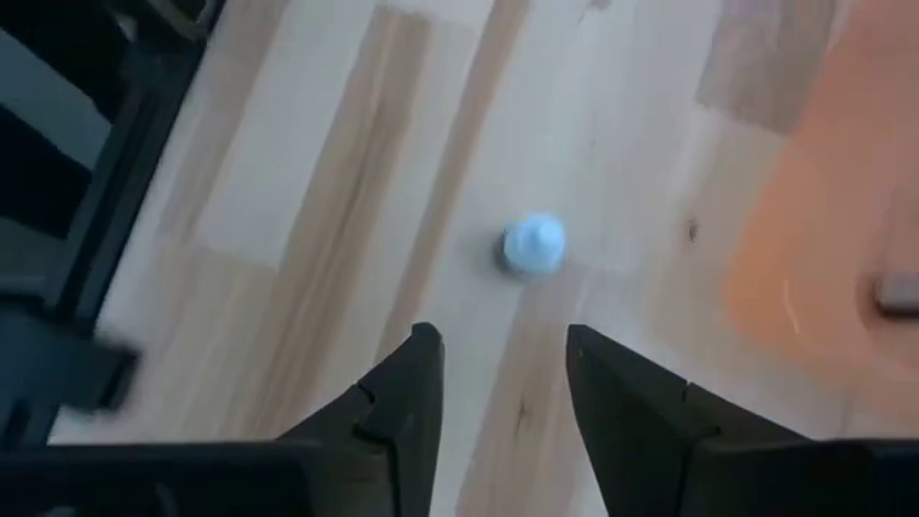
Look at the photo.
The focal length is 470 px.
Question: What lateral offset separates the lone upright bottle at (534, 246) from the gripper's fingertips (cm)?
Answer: 1.0 cm to the right

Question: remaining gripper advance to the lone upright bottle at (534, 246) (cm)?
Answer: roughly 3.0 cm

